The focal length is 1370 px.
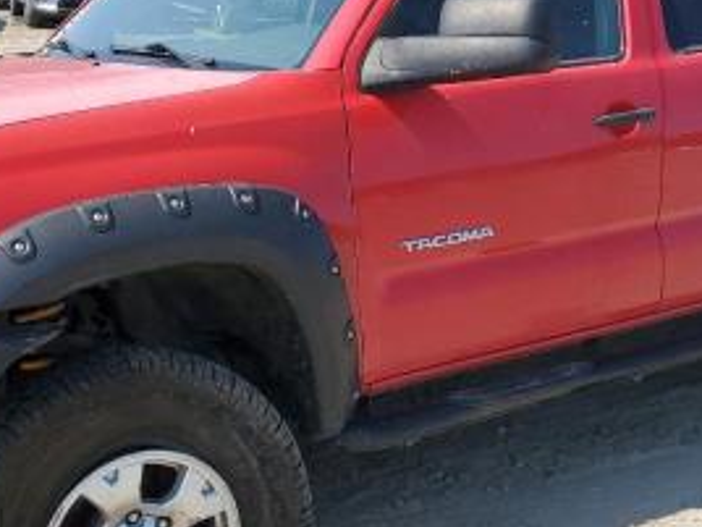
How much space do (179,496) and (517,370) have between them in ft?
3.98

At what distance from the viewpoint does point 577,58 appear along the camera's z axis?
3.80 metres

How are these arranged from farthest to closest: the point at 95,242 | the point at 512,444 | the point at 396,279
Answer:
the point at 512,444 > the point at 396,279 > the point at 95,242

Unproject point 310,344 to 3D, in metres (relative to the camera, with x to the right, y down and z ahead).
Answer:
(-0.10, 0.19, 3.20)

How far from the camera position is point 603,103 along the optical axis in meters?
3.76

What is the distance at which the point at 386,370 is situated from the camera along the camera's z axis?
11.3 ft

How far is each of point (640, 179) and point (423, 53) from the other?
0.92m

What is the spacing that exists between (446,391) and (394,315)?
474 millimetres

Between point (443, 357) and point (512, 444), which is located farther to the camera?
point (512, 444)

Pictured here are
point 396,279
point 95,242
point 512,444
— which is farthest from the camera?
point 512,444

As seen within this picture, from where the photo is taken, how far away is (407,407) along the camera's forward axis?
3.65 meters

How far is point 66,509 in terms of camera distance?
291 cm

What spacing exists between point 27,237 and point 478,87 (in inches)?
50.5

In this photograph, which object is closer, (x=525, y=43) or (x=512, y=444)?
(x=525, y=43)

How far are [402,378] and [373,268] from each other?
0.35 m

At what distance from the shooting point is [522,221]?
3.60m

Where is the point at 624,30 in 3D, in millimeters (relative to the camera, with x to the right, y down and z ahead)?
(779, -665, 3911)

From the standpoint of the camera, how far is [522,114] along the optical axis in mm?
3569

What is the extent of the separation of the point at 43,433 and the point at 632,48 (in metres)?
2.04

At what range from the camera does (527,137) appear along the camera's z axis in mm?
3575

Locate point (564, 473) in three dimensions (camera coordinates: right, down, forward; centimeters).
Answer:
(67, 66, 433)

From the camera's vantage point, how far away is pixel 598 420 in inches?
188

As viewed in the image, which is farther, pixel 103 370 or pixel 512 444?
pixel 512 444
